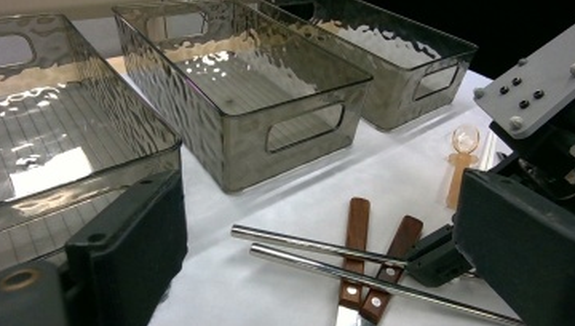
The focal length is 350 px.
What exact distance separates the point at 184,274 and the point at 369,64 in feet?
0.89

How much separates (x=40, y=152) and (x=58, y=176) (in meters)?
0.04

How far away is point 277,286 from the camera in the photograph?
0.23m

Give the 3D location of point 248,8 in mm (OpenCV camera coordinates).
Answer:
(-49, -195, 439)

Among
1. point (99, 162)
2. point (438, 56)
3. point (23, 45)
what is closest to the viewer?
point (99, 162)

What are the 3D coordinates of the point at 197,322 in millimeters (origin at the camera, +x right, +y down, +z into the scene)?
(-53, 93, 204)

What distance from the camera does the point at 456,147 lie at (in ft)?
1.22

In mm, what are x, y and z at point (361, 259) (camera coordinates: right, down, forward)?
(51, 67, 238)

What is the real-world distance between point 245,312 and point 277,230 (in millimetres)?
67

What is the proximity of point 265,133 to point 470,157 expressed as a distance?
0.22m

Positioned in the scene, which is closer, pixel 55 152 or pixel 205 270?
pixel 205 270

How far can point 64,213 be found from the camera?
0.819 feet

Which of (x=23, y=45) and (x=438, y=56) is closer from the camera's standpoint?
(x=23, y=45)

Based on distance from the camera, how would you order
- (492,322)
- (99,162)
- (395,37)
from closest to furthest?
(492,322) → (99,162) → (395,37)

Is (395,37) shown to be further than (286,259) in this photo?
Yes

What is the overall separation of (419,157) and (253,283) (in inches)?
8.75

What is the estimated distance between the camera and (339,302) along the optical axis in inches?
8.42

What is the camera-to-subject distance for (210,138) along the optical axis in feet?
0.89

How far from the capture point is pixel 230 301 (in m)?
0.22

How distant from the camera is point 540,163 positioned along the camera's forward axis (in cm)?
18.3

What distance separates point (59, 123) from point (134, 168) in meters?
0.19

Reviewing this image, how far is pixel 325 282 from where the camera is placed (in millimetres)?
233

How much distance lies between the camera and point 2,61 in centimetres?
34.4
